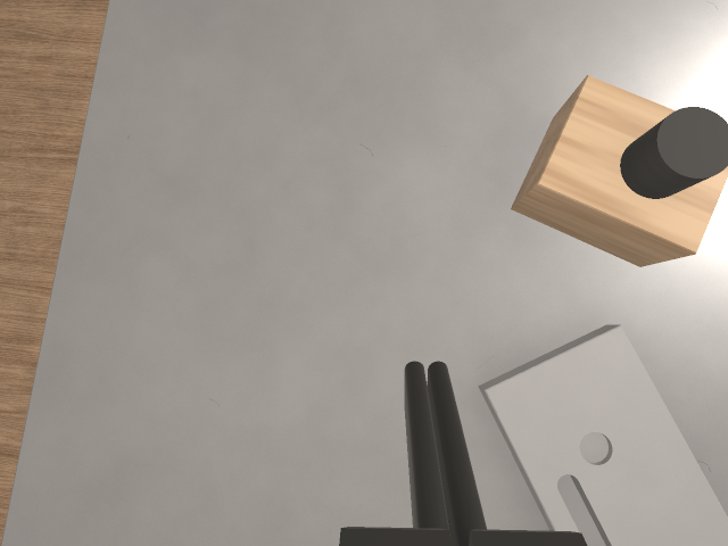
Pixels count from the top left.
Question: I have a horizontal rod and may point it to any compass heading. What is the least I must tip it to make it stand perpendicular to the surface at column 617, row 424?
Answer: Around 90 deg

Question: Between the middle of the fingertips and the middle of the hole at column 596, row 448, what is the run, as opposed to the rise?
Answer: Around 8.6 cm

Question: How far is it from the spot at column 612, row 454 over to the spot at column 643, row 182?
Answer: Around 11.2 cm

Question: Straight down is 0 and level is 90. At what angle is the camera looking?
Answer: Around 8 deg

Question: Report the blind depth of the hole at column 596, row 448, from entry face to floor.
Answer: Around 0.3 cm

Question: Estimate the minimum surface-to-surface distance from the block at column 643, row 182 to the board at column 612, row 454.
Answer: Around 3.2 cm

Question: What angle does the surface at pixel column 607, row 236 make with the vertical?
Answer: Around 0 deg

